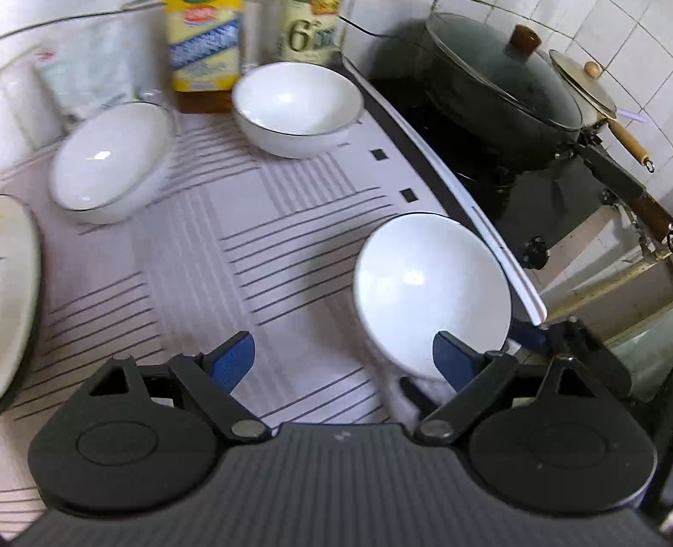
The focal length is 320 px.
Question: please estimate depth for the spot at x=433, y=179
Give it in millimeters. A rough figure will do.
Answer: 326 millimetres.

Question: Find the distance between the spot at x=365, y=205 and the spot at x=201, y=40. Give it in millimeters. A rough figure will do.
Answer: 227 millimetres.

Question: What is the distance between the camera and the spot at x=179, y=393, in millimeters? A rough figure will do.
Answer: 80 millimetres.

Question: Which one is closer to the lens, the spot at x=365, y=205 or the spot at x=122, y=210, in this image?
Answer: The spot at x=122, y=210.

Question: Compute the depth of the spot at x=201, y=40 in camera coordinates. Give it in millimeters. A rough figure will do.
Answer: 219 millimetres.

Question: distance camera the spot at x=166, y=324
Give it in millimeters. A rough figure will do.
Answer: 216 millimetres.

